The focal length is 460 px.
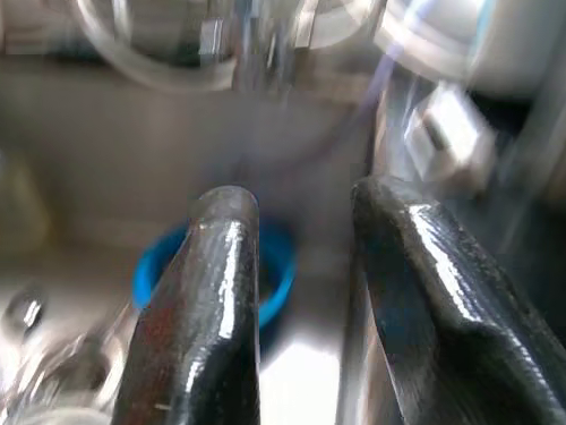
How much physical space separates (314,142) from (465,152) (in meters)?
0.21

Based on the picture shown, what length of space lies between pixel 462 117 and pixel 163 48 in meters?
0.30

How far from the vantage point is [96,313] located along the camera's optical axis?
18.97 inches

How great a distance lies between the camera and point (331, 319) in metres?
0.46

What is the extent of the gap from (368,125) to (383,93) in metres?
0.04

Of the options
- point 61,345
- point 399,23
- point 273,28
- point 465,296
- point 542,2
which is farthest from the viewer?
point 61,345

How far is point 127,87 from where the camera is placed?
453 millimetres

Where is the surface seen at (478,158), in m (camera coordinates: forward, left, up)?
(0.249, -0.106, 0.030)

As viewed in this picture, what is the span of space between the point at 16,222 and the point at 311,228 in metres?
0.35

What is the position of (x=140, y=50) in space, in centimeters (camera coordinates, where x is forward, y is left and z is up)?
(43.0, 14.0, 16.0)

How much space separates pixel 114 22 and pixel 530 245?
41.6 cm

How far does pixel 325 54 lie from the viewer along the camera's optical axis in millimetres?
269

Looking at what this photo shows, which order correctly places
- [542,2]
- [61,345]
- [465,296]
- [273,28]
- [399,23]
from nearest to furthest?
1. [465,296]
2. [542,2]
3. [273,28]
4. [399,23]
5. [61,345]

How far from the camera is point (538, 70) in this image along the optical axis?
0.907ft

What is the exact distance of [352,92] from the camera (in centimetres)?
40.6

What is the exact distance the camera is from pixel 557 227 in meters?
0.23

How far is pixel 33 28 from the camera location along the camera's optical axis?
50.4 centimetres

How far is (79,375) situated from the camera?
419 mm

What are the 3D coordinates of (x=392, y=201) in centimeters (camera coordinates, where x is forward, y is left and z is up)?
(7.8, -1.9, 0.2)

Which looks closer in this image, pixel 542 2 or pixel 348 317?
pixel 542 2

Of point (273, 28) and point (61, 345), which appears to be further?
point (61, 345)

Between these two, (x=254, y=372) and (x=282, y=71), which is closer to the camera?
(x=254, y=372)

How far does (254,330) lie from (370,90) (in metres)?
0.37
